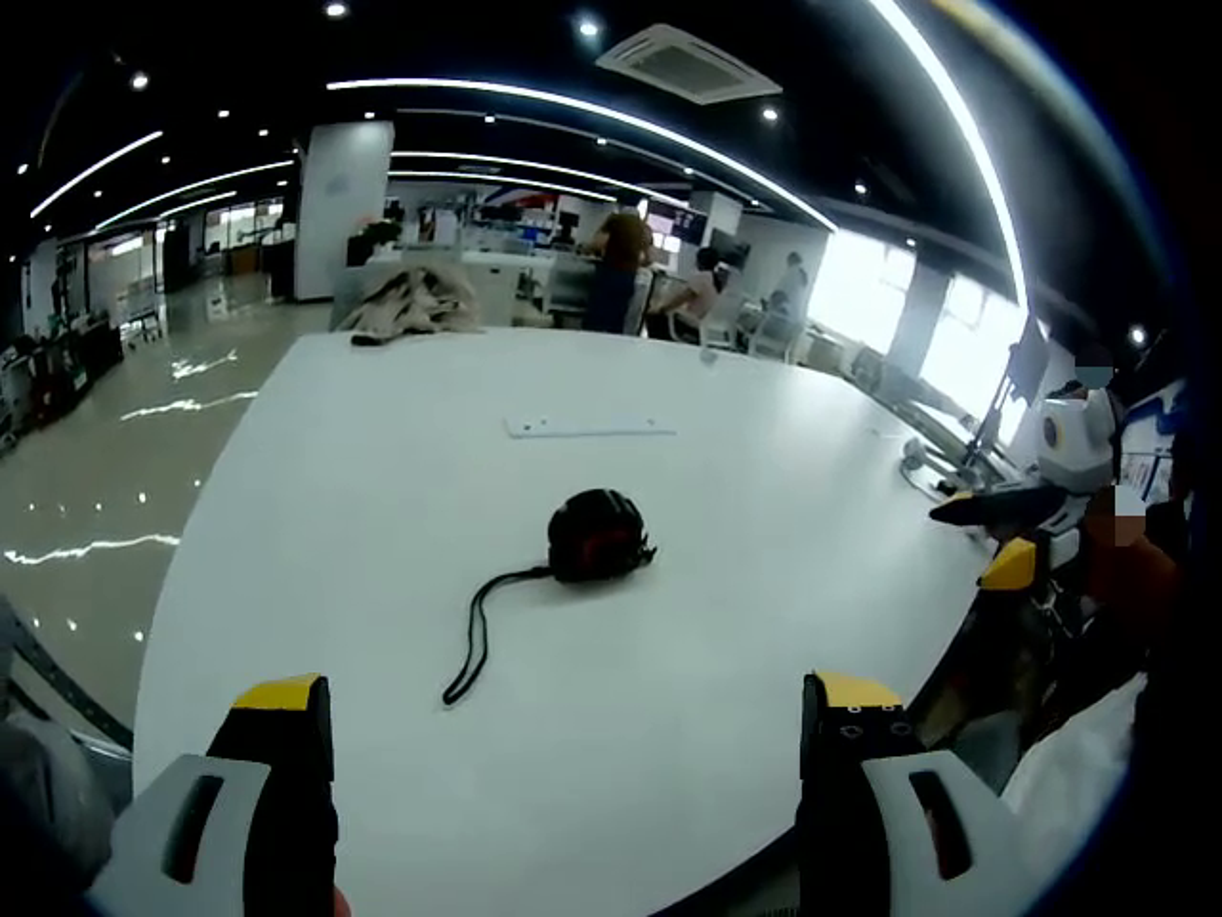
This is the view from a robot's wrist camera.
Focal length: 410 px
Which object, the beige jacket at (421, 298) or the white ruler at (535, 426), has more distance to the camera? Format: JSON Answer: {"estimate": "beige jacket"}
